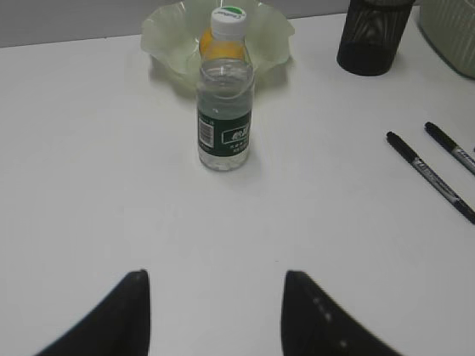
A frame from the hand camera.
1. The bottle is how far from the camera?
~15.5 in.
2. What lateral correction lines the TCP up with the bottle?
Right: 0.5 in.
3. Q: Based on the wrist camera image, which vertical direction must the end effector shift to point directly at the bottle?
Up.
